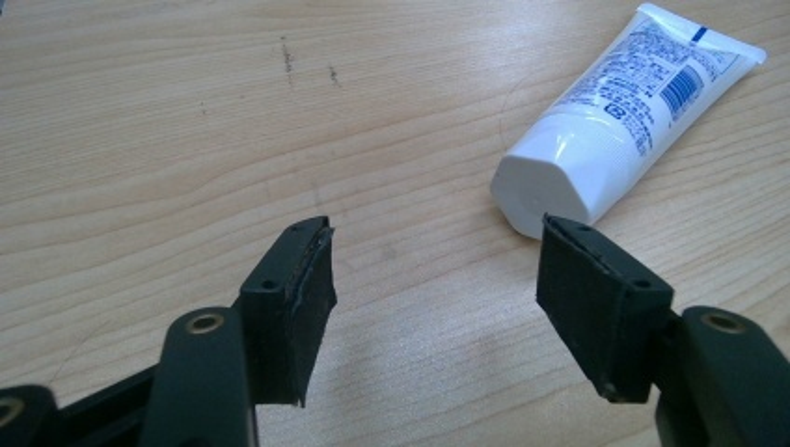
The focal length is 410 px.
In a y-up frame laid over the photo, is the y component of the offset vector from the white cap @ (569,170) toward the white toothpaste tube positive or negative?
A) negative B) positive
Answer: B)
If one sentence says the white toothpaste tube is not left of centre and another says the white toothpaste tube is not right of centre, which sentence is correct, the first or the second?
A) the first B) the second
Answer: A)
